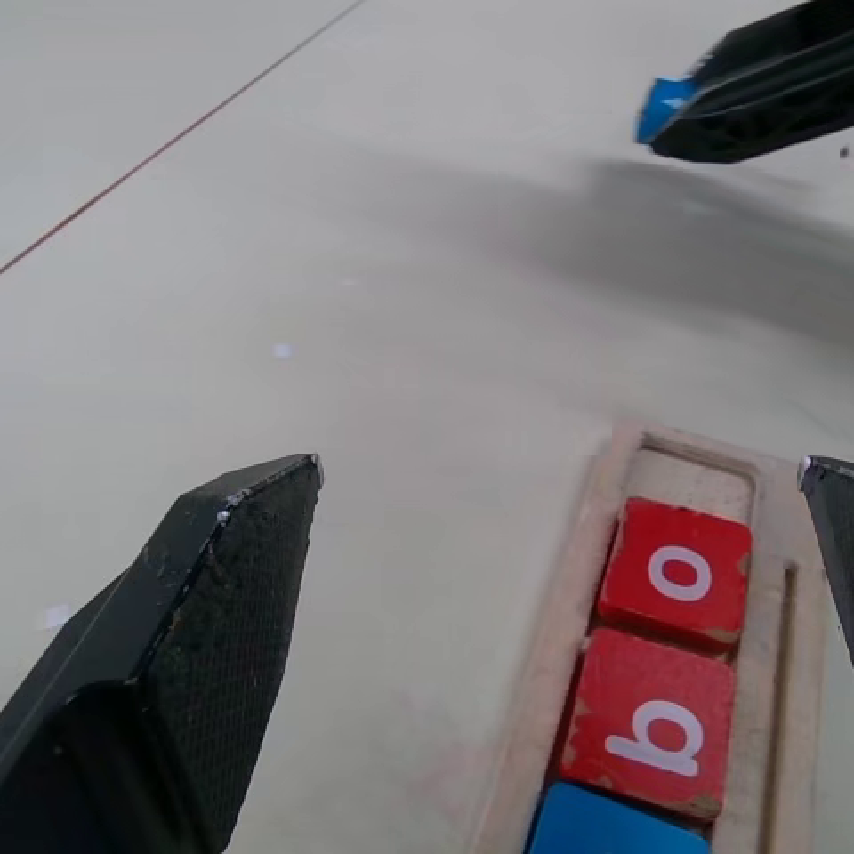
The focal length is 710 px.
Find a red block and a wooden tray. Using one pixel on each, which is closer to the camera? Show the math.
Red block: pixel (650, 725), depth ≈ 13.9 cm
Wooden tray: pixel (659, 463), depth ≈ 19.1 cm
Depths: 13.9 < 19.1
Closer: red block
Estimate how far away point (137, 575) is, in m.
0.07
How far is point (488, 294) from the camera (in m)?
0.23
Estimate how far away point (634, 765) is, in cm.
13.4
